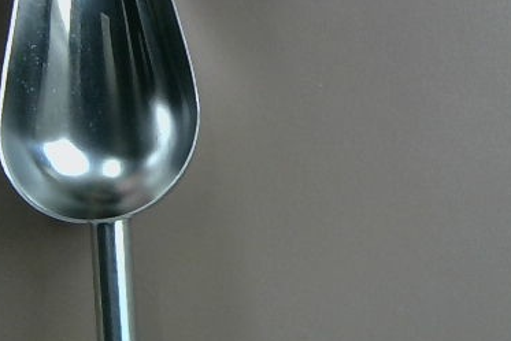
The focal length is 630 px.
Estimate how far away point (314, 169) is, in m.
0.33
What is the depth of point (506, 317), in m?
0.33
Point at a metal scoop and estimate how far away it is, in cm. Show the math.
Position in the image: (99, 93)
Edges: (11, 182), (174, 182)
Apparent span = 174 - 11 = 163 px
True span ≈ 7.6 cm
Distance = focal length × true span / apparent span = 630 × 7.6 / 163 = 29.4 cm
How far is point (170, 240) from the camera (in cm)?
33.6
